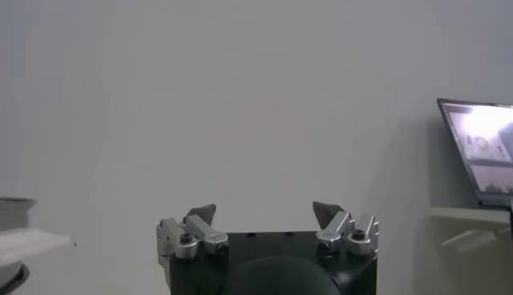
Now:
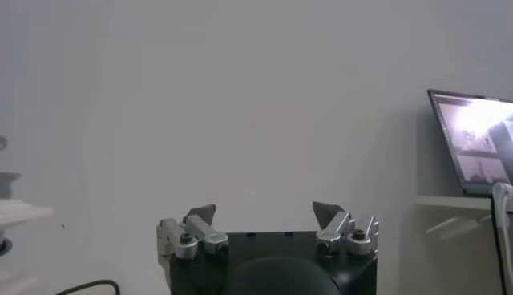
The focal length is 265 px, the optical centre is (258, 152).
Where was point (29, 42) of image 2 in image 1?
[42, 64]
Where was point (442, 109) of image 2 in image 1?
[452, 118]
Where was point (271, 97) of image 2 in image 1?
[279, 110]
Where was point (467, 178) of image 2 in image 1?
[482, 188]
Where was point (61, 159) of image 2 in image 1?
[72, 178]
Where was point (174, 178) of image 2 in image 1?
[184, 194]
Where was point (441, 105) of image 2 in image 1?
[452, 114]
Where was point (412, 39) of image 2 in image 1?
[419, 48]
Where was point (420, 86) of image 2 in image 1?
[429, 96]
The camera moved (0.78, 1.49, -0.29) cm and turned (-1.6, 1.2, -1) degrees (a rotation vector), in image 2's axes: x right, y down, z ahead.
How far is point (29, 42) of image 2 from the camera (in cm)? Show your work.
Match in image 1: (42, 64)
Lens distortion: small
Corrected for the turn = (42, 64) rotated by (1.6, -1.2, 1) degrees = (32, 50)
Disparity in y = 50 − 42 = 8 px, too small to triangulate
Estimated depth ≈ 49.6 cm
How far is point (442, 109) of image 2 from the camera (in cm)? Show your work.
Match in image 1: (452, 118)
Lens distortion: small
Corrected for the turn = (452, 118) rotated by (1.6, -1.2, 1) degrees = (445, 114)
Disparity in y = 114 − 109 = 5 px, too small to triangulate
Estimated depth ≈ 66.8 cm
